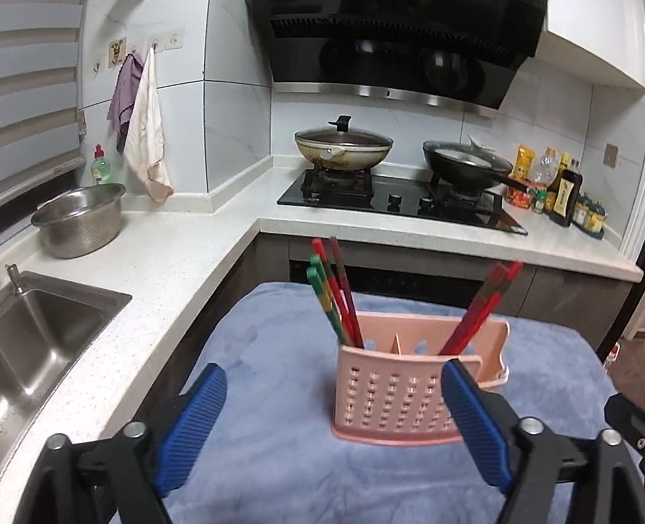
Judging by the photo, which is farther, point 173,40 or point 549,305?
point 549,305

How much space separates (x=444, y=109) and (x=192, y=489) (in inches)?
53.52

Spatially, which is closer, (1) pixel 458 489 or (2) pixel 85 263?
(1) pixel 458 489

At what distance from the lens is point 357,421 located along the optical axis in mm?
309

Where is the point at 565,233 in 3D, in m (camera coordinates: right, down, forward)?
(0.875, -0.115, 0.875)

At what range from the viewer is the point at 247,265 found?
764mm

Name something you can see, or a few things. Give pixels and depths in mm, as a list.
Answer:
- cloth (280, 481): 270 mm
- caddy (397, 394): 278 mm

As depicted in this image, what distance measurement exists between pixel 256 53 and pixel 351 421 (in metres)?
1.108

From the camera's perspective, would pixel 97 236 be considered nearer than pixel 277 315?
No

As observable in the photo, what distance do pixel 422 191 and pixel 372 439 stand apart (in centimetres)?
90.8

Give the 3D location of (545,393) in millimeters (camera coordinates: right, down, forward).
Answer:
(335, 195, 349)

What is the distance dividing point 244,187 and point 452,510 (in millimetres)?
1009

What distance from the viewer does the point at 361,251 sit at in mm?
801

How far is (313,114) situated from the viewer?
3.863 feet

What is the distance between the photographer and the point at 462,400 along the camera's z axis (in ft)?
0.279

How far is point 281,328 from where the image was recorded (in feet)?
1.634

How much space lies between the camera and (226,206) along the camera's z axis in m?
0.841

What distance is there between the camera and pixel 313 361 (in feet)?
1.429
